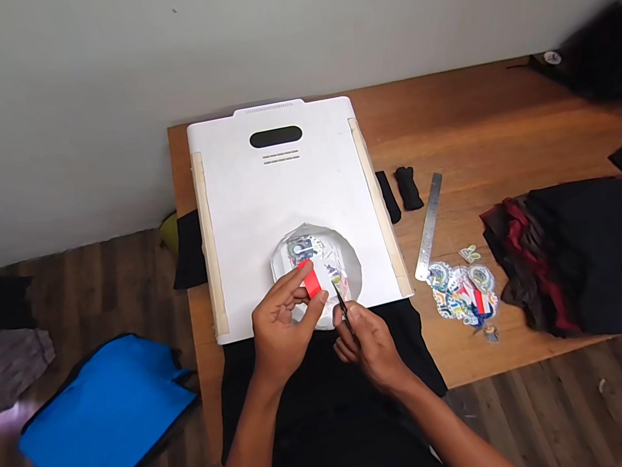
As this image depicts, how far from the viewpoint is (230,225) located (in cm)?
60.5

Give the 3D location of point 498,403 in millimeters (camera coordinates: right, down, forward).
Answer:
(897, 812, 1358)

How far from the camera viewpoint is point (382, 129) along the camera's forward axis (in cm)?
87.1

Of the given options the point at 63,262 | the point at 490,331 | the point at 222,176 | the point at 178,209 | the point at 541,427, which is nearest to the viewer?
the point at 222,176

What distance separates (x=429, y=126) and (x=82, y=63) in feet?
5.67

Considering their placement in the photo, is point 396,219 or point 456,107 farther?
point 456,107

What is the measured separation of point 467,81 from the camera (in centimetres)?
92.5

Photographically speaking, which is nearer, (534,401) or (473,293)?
(473,293)

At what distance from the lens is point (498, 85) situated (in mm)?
920

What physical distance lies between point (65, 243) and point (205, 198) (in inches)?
59.02

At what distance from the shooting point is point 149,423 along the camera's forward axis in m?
0.86

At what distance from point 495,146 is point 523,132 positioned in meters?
0.12

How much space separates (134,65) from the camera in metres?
1.56

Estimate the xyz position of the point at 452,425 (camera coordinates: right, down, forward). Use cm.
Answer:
(18.1, 24.5, 36.2)

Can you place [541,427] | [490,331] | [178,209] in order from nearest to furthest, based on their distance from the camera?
[490,331] → [178,209] → [541,427]

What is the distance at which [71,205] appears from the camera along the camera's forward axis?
1.61m

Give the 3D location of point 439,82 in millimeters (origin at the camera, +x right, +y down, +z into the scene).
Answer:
(418, -489, 920)

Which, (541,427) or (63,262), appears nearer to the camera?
(541,427)

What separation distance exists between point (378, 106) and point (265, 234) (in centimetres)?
60.0

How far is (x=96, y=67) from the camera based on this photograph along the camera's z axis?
59.79 inches

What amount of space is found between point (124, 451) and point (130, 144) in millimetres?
1583

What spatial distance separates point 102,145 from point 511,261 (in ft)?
6.81

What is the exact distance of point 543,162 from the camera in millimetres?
876
